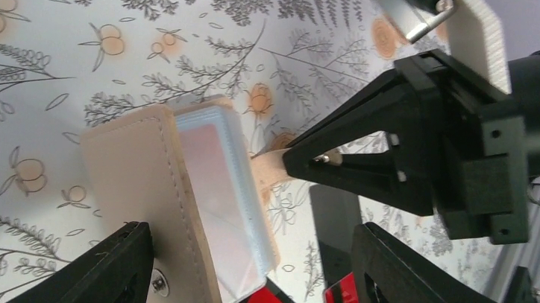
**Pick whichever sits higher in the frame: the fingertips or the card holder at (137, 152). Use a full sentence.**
The card holder at (137, 152) is higher in the frame.

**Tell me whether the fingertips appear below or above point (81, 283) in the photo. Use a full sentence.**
In the photo, the fingertips are above point (81, 283).

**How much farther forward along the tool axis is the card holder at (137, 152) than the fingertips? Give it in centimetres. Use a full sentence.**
The fingertips would draw level with the card holder at (137, 152) after a forward move of 2.1 cm.

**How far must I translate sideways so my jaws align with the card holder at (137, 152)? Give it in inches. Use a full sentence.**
The left/right displacement of the card holder at (137, 152) relative to the tool tip is 1.5 in left.

